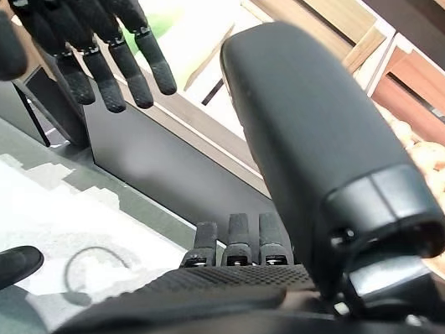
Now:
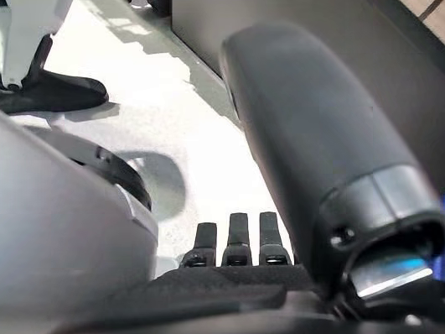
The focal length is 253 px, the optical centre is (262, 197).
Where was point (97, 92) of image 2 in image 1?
[35, 257]
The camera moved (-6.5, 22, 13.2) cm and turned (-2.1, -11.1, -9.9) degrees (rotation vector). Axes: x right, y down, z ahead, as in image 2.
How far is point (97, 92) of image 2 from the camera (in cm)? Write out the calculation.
Match in image 1: (35, 257)
Lens distortion: small
Corrected for the turn = (35, 257) rotated by (2.1, 11.1, 9.9) degrees = (107, 210)
Disparity in y = 210 - 92 = 118 px
Pixels from centre = 210 - 197 = 13 px
Depth = (focal length * move down - pixels from centre * move ahead) / disparity = (253 * 22 - 13 * 13.2) / 118 = (5566 - 171.6) / 118 = 5394.4 / 118 = 45.7 cm
